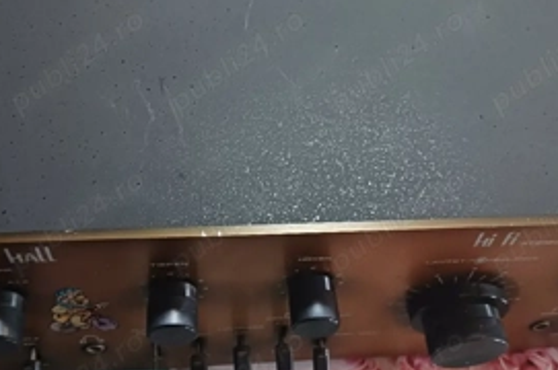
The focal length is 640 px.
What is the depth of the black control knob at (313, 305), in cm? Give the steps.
Opposite edges: (312, 269), (312, 339)
Physical size: about 3.6 cm
Size in pixels = 339 - 269 = 70 px
Depth = focal length * physical size / size in pixels = 640 * 3.6 / 70 = 32.9 cm
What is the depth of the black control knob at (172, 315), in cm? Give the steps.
Opposite edges: (169, 276), (169, 347)
Physical size: about 3.6 cm
Size in pixels = 347 - 276 = 71 px
Depth = focal length * physical size / size in pixels = 640 * 3.6 / 71 = 32.5 cm
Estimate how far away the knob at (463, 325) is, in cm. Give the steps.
Opposite edges: (405, 304), (509, 304)
Physical size: about 5.8 cm
Size in pixels = 509 - 405 = 104 px
Depth = focal length * physical size / size in pixels = 640 * 5.8 / 104 = 35.7 cm
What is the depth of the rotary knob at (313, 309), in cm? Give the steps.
Opposite edges: (313, 269), (313, 339)
Physical size: about 3.6 cm
Size in pixels = 339 - 269 = 70 px
Depth = focal length * physical size / size in pixels = 640 * 3.6 / 70 = 32.9 cm
